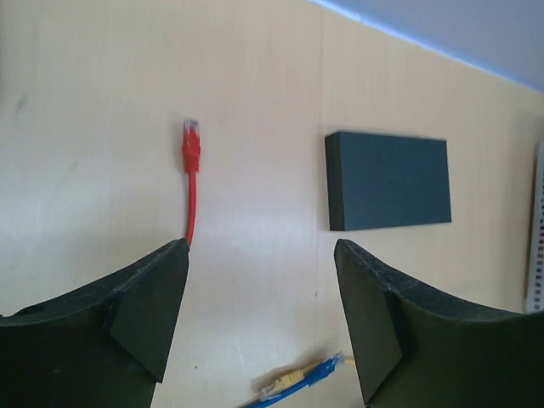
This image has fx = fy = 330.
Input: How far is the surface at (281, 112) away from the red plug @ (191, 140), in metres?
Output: 0.096 metres
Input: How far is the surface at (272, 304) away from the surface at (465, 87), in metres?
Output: 0.390 metres
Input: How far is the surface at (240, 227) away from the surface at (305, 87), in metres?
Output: 0.156 metres
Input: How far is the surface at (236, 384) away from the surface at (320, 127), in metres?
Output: 0.256 metres
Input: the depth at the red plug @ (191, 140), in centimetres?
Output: 27.6 centimetres
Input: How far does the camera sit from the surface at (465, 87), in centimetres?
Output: 44.7 centimetres
